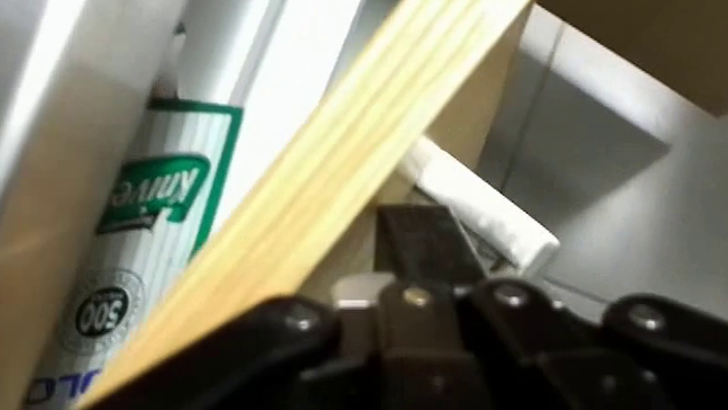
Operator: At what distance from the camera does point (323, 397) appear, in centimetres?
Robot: 12.3
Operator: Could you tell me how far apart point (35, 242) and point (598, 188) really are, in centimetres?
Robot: 87.6
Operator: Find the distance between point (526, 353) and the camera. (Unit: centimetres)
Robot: 11.4
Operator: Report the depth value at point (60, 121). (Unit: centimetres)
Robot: 11.9
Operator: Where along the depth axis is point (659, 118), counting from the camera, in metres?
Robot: 0.951
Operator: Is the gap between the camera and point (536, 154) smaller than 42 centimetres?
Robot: Nope
